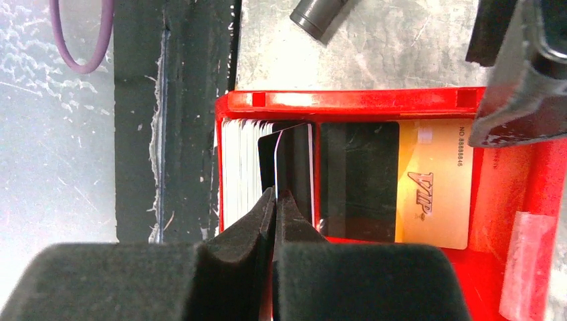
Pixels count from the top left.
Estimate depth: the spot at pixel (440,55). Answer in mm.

around 181 mm

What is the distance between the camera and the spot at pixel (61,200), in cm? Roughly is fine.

around 32 cm

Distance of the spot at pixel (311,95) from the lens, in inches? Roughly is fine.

around 5 in

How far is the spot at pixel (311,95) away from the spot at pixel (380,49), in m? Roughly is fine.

around 0.09 m

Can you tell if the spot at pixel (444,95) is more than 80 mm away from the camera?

yes

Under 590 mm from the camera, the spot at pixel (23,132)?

yes

